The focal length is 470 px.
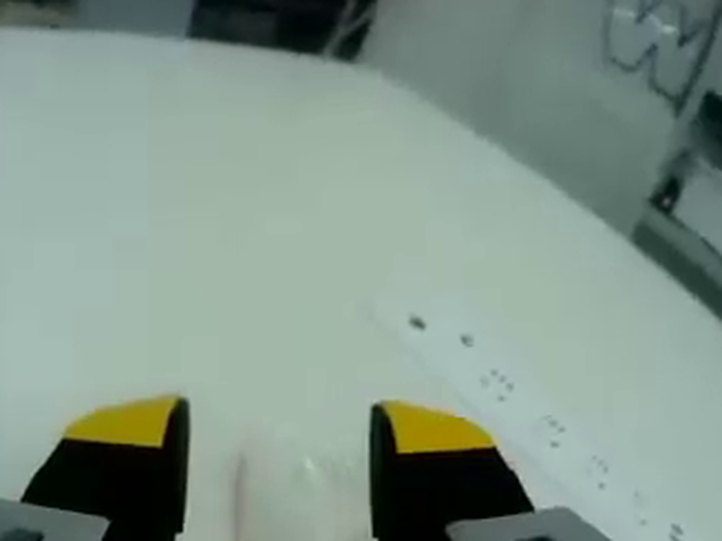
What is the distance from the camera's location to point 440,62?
225.5 centimetres

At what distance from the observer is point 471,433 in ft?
0.316

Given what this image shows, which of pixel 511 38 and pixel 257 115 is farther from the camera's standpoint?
pixel 511 38

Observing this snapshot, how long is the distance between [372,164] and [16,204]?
12.89 inches

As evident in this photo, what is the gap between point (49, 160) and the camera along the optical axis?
0.737 ft

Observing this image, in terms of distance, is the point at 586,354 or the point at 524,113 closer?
the point at 586,354

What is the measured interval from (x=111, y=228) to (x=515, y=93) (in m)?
2.321

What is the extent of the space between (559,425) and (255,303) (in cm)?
19.5

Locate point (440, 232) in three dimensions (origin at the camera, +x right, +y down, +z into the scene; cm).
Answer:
(6.7, -3.0, 39.1)

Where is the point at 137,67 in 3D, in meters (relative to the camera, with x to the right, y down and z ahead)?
(-0.216, -0.198, 0.391)

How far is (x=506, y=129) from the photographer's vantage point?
2246mm

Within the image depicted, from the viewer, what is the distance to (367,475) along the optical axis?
0.586 feet

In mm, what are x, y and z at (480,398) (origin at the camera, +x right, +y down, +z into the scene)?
(67, 71, 248)

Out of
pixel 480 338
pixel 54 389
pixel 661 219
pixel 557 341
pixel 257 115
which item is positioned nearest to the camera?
pixel 54 389

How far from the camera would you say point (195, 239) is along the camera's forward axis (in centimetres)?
24.0

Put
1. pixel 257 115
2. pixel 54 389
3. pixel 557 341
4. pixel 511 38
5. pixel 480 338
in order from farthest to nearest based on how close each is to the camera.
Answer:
1. pixel 511 38
2. pixel 257 115
3. pixel 557 341
4. pixel 480 338
5. pixel 54 389

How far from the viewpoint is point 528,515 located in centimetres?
7.0

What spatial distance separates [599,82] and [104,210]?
2334mm

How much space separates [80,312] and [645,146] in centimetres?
222.3

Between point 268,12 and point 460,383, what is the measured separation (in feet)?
6.981

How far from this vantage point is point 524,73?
2.120 metres

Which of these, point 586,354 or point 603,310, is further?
point 603,310

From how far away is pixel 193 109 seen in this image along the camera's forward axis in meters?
0.369
